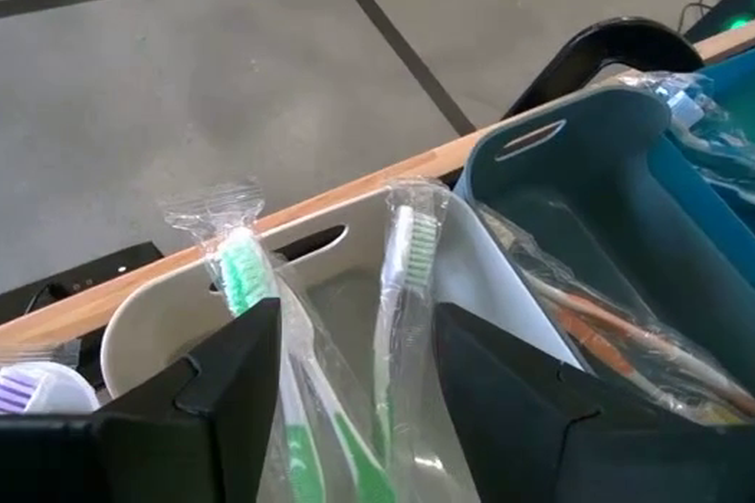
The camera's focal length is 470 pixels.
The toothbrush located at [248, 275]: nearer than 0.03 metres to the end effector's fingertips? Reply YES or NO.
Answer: NO
